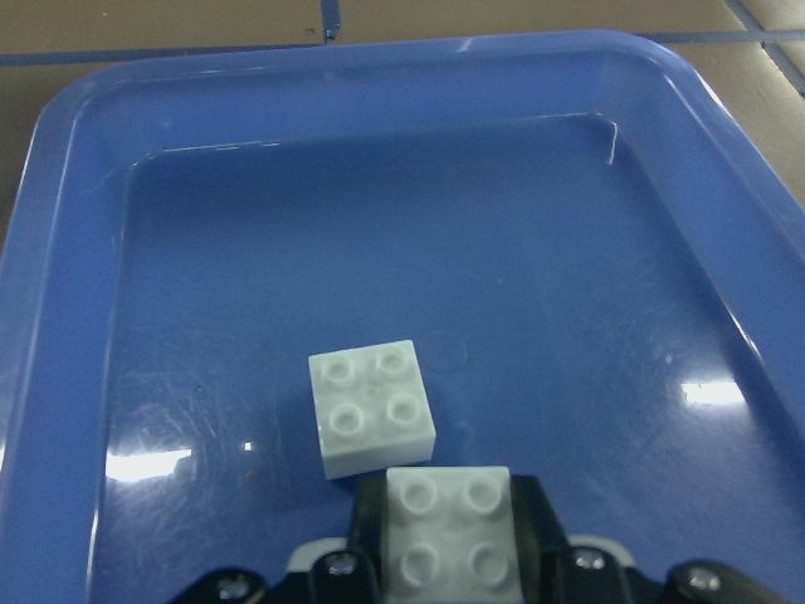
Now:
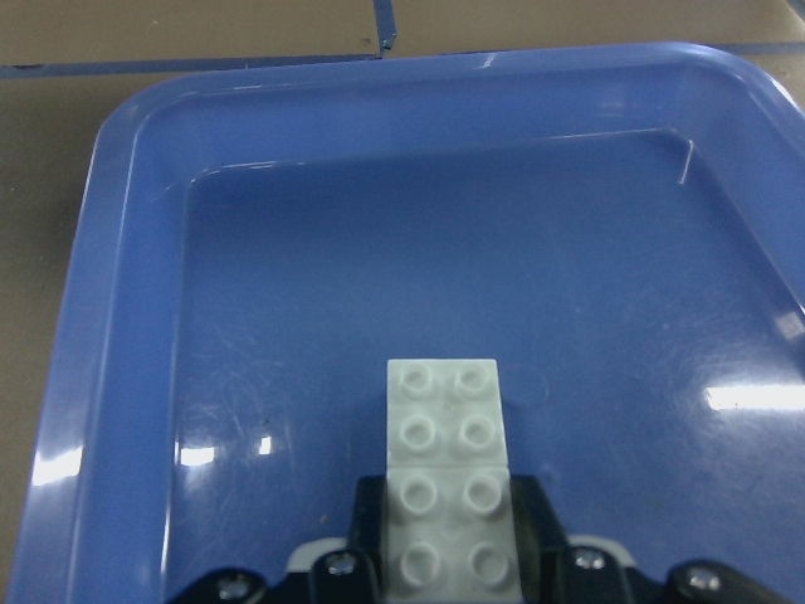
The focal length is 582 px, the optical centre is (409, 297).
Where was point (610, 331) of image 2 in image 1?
[529, 301]
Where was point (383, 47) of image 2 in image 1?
[326, 37]
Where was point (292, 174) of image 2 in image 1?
[233, 158]
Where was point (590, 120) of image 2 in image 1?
[520, 105]
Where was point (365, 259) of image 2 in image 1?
[299, 237]
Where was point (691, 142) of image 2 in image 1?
[615, 126]
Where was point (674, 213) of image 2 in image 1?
[597, 191]
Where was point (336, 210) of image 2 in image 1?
[274, 192]
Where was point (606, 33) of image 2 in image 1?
[545, 23]
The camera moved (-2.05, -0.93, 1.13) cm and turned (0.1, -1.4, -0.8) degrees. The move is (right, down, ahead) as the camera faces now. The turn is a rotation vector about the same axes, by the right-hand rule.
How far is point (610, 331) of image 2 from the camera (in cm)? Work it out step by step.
Same point in image 1: (529, 301)
Lens distortion: small
Without the rotation = (529, 301) rotated by (-0.1, 1.4, 0.8) degrees = (544, 304)
Shift in x = 544 - 610 = -66 px
Pixels from centre = 544 - 409 = 135 px
Depth = (focal length · move right - pixels from centre · move ahead) / shift = (582 · (-2.05) - 135 · 1.13) / (-66) = (-1193.1 - 152.55) / (-66) = -1345.65 / (-66) = 20.4 cm
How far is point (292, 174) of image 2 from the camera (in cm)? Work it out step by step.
Same point in image 1: (233, 158)
Lens distortion: small
Without the rotation = (233, 158) rotated by (-0.1, 1.4, 0.8) degrees = (250, 158)
Shift in x = 250 - 292 = -42 px
Pixels from centre = 250 - 409 = -159 px
Depth = (focal length · move right - pixels from centre · move ahead) / shift = (582 · (-2.05) - (-159) · 1.13) / (-42) = (-1193.1 - (-179.67)) / (-42) = -1013.43 / (-42) = 24.1 cm
